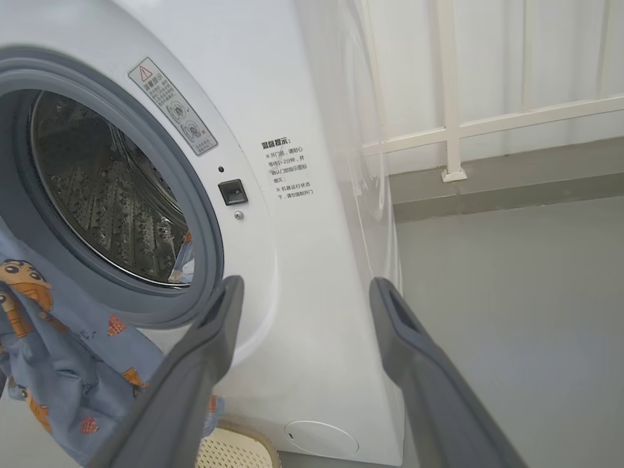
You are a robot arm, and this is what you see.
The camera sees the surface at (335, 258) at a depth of 25 centimeters.
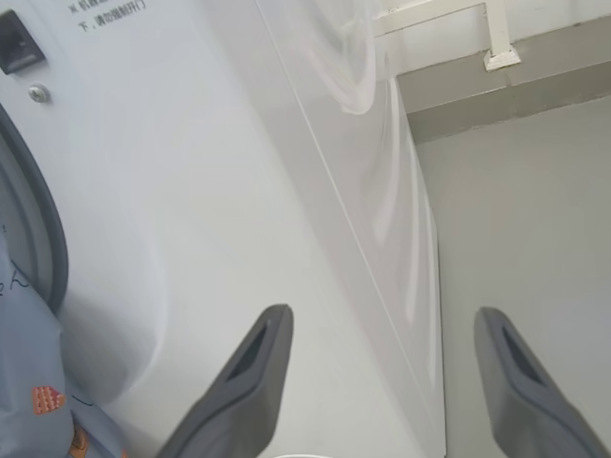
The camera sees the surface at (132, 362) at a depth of 32 centimeters.
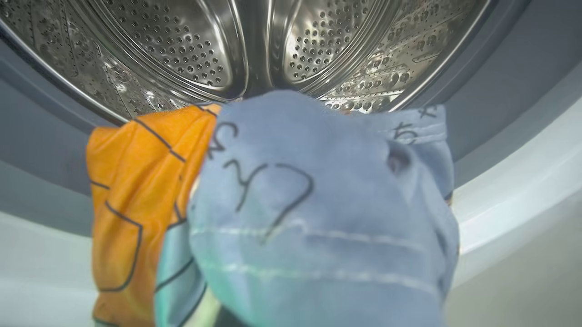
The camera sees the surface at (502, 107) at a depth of 13 centimeters.
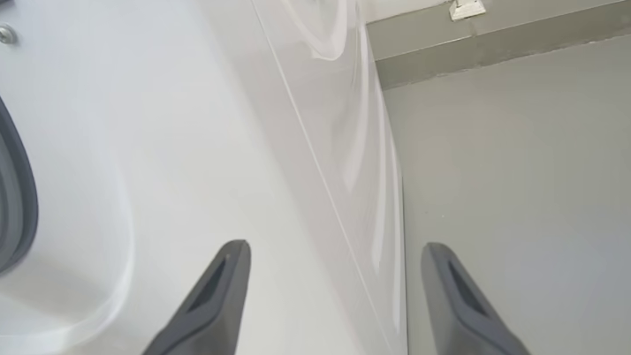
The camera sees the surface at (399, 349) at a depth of 39 centimeters.
